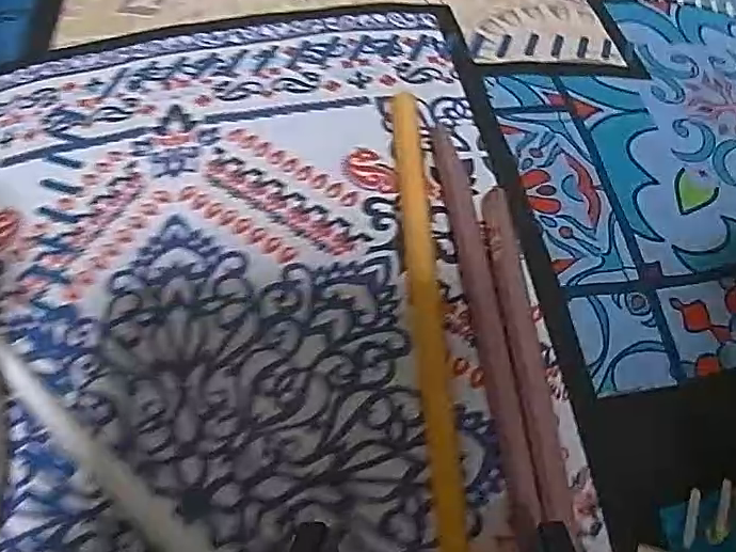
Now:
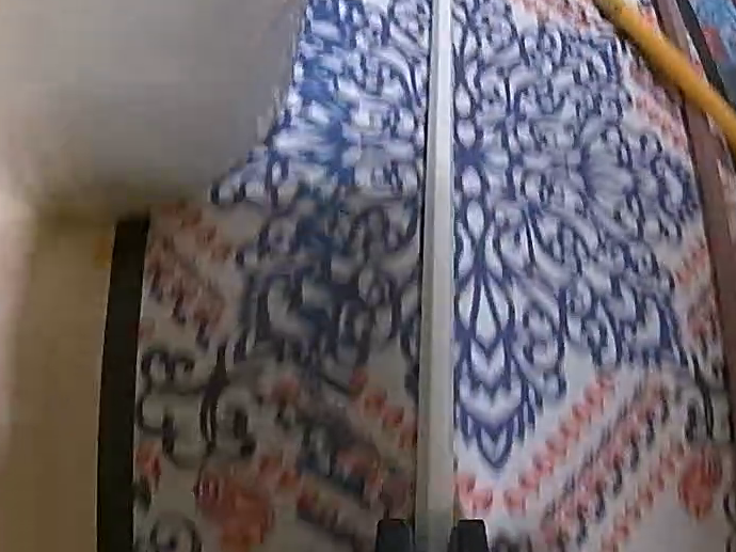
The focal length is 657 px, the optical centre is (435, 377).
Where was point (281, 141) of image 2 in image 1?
[11, 524]
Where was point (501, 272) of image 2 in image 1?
out of view
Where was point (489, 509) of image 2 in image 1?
out of view
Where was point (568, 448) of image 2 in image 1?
out of view
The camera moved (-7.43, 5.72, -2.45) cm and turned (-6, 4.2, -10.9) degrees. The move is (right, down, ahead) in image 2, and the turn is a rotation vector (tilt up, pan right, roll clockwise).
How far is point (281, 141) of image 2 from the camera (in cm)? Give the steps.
Match in image 1: (11, 524)
Lens distortion: too large to triangulate
Estimated depth: about 14.5 cm
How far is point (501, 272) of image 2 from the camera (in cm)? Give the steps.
Match in image 1: out of view, so can't triangulate
Estimated depth: about 15.2 cm
